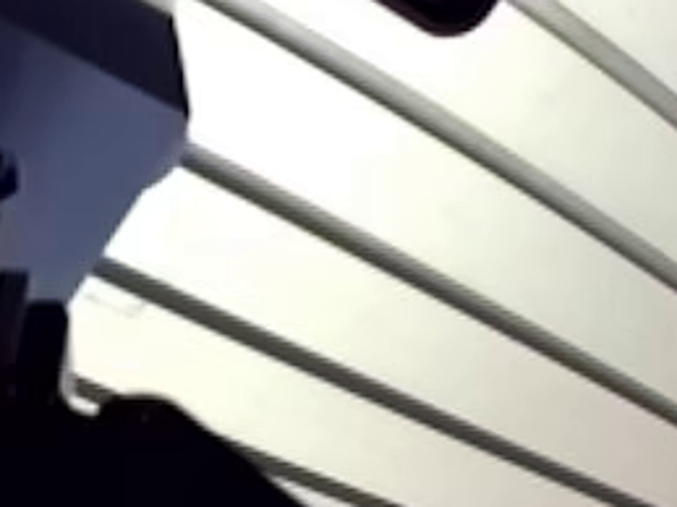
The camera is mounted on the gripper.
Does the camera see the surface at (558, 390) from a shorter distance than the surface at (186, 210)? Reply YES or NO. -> NO
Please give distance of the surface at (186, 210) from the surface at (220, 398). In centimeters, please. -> 8 cm
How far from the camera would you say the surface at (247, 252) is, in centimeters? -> 33 cm
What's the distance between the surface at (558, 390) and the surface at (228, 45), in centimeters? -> 20 cm
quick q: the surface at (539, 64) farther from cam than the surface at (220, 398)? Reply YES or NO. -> NO
